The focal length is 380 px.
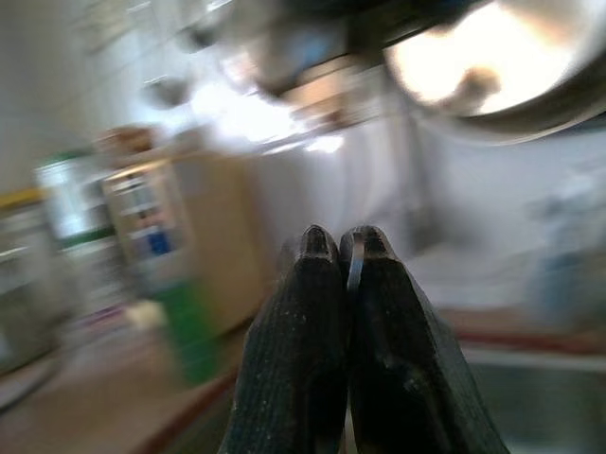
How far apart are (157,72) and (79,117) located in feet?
0.957

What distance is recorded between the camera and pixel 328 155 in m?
0.571

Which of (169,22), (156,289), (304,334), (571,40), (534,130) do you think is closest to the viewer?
(304,334)

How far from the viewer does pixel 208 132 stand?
2.253 ft

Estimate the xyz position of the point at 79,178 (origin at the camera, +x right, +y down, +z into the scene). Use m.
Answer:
(-0.401, -0.082, 0.686)

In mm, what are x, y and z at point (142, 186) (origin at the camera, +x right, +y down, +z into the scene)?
(-223, -52, 534)

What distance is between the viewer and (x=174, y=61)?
2.227ft

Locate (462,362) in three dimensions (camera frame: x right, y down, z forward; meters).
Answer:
(0.026, 0.022, 0.061)

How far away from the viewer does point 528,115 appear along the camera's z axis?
0.369 metres

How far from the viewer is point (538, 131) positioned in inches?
15.04

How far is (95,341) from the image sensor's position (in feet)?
2.066

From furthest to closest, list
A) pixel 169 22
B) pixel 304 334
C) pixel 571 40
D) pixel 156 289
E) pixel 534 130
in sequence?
1. pixel 169 22
2. pixel 156 289
3. pixel 534 130
4. pixel 571 40
5. pixel 304 334

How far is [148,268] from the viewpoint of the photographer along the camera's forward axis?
1.490 feet

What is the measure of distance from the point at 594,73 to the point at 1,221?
102.2cm

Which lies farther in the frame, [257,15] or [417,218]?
[417,218]

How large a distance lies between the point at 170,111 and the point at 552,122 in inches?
24.26

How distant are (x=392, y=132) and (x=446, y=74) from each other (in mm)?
112

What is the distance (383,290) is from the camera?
0.224ft

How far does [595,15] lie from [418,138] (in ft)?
0.697

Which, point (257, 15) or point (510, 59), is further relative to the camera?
point (257, 15)

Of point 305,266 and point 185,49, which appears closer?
point 305,266

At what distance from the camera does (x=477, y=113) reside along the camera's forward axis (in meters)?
0.389

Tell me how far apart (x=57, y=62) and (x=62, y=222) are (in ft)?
1.320
